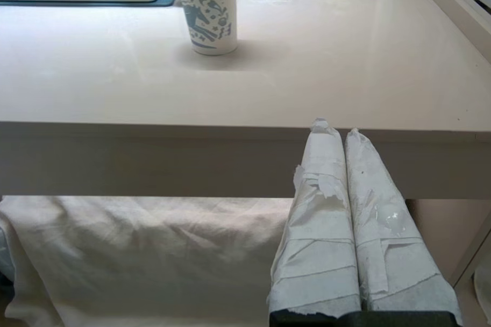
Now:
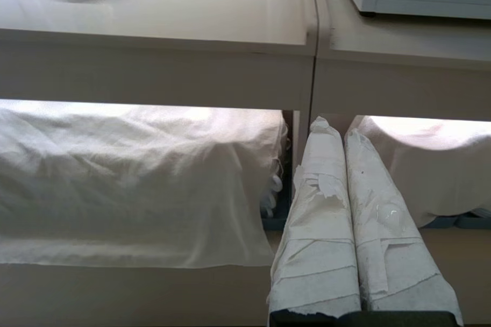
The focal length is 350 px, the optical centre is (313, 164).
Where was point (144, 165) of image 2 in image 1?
[252, 237]
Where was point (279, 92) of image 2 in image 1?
[484, 182]
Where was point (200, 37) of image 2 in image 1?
[413, 127]
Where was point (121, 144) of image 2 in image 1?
[222, 210]
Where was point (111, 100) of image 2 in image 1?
[267, 196]
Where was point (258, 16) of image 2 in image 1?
[453, 82]
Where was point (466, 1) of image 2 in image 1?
out of view
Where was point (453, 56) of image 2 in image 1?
out of view
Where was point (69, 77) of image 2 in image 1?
[223, 175]
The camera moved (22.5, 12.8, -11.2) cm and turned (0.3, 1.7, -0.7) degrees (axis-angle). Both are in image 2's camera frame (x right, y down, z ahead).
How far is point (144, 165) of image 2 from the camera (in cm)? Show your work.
Match in image 1: (252, 237)
Lens distortion: small
Corrected for the turn = (252, 237) rotated by (-0.3, -1.7, 0.7) degrees = (240, 239)
Parallax in x = 240 − 144 = 96 px
Pixels from centre = 240 − 313 = -73 px
Depth = (focal length × move right − pixels from centre × move ahead) / parallax = (350 × 22.5 − (-73) × (-11.2)) / 96 = (7875 − 817.6) / 96 = 7057.4 / 96 = 73.5 cm
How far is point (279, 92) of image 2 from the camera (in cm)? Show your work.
Match in image 1: (484, 182)
Lens distortion: small
Corrected for the turn = (484, 182) rotated by (-0.3, -1.7, 0.7) degrees = (471, 186)
Parallax in x = 471 − 279 = 192 px
Pixels from centre = 471 − 313 = 158 px
Depth = (focal length × move right − pixels from centre × move ahead) / parallax = (350 × 22.5 − 158 × (-11.2)) / 192 = (7875 − (-1769.6)) / 192 = 9644.6 / 192 = 50.2 cm
